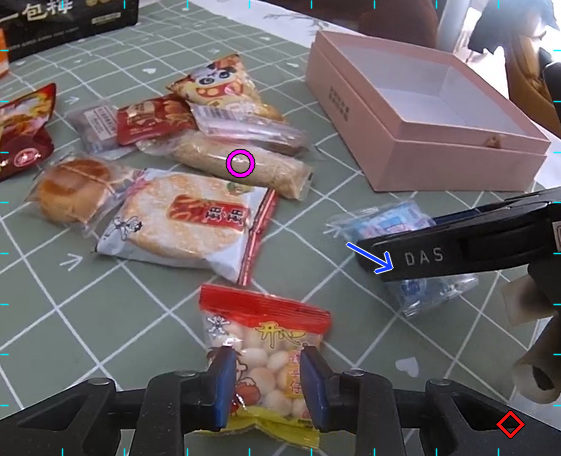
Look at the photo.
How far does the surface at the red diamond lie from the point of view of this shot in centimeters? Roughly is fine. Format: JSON {"result_cm": 7}
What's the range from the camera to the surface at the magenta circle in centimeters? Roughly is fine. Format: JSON {"result_cm": 29}
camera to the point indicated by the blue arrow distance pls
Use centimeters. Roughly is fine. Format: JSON {"result_cm": 18}
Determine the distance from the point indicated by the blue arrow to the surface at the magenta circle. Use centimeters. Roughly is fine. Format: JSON {"result_cm": 15}
